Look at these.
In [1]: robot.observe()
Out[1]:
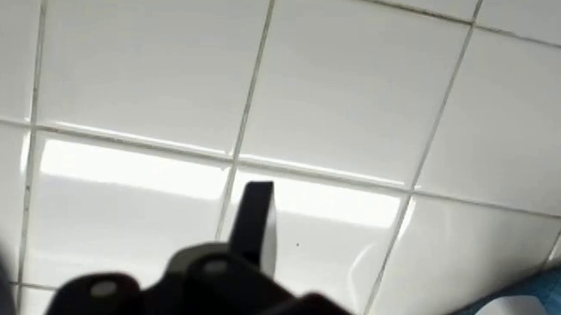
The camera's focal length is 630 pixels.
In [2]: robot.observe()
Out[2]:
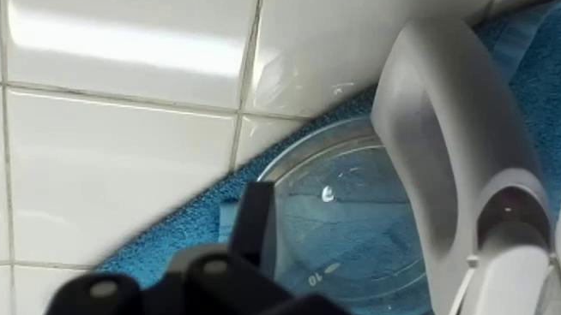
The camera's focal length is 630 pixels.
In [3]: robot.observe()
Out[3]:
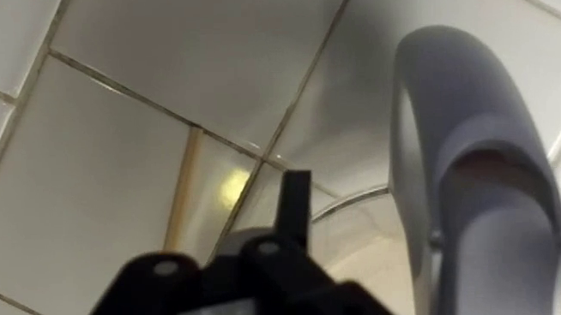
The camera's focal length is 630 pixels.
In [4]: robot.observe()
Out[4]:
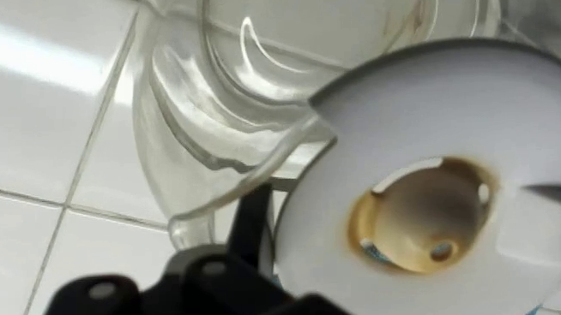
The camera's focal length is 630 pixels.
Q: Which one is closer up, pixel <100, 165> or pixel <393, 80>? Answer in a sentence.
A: Pixel <393, 80> is the nearer one.
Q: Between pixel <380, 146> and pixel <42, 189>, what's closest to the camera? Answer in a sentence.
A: Pixel <380, 146> is closer.
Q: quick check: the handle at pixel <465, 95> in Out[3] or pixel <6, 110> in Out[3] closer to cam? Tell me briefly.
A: The handle at pixel <465, 95> in Out[3].
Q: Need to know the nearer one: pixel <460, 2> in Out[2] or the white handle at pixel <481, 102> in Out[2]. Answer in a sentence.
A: That would be the white handle at pixel <481, 102> in Out[2].
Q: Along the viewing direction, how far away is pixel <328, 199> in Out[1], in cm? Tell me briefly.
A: 39 cm.
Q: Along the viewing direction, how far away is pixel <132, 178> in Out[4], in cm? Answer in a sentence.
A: That's 31 cm.
